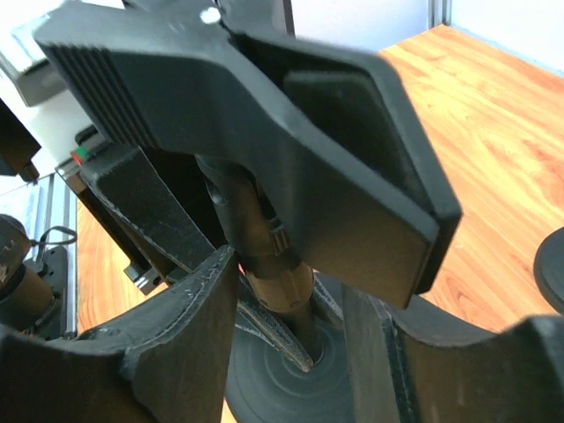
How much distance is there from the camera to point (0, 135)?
221 mm

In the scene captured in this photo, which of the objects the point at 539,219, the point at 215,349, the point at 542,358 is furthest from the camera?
the point at 539,219

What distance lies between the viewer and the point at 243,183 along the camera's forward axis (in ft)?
0.35

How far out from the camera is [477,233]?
16.50 inches

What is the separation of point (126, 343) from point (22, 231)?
451 mm

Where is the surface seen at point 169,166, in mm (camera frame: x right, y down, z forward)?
(-45, -18, 165)

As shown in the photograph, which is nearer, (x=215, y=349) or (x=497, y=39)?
(x=215, y=349)

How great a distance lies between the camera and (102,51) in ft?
0.23

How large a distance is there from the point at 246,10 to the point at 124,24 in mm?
22

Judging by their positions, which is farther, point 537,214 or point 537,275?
point 537,214

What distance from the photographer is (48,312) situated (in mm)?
471

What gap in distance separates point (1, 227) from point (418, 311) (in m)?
0.45

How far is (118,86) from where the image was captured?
76 millimetres

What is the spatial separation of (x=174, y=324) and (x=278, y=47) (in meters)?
0.05

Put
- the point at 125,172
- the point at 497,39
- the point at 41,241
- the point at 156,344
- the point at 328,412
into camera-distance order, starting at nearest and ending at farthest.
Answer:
the point at 156,344
the point at 125,172
the point at 328,412
the point at 41,241
the point at 497,39

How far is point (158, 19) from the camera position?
0.07 m

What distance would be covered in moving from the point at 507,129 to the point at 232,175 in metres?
0.52

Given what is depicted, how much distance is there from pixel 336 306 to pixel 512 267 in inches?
10.98

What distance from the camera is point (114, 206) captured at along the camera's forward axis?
146 mm

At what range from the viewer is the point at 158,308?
8.8 cm

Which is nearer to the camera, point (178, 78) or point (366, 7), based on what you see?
point (178, 78)

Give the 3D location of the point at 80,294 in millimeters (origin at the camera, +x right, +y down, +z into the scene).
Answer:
(-246, 101, 504)

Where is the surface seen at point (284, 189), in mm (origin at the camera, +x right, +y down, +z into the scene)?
(1, -4, 71)
